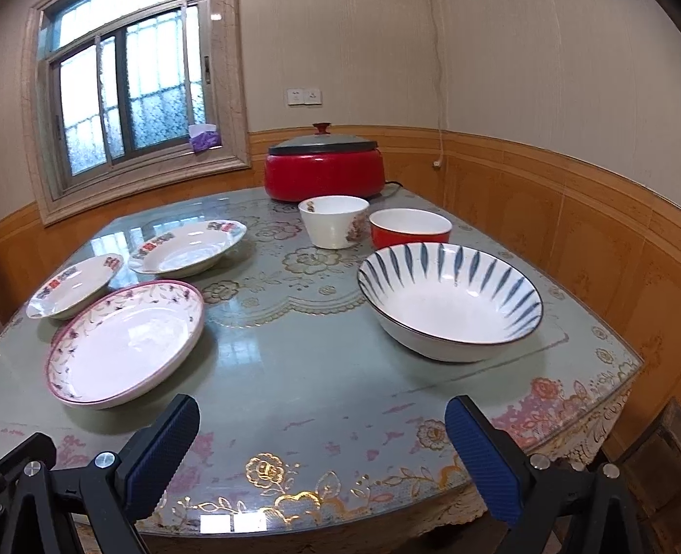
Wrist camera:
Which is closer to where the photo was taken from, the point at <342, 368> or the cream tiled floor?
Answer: I don't see a cream tiled floor.
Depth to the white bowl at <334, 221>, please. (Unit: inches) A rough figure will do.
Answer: 17 in
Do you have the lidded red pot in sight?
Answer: yep
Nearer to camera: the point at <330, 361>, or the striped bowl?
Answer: the point at <330, 361>
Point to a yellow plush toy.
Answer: No yellow plush toy in view, so I can't say.
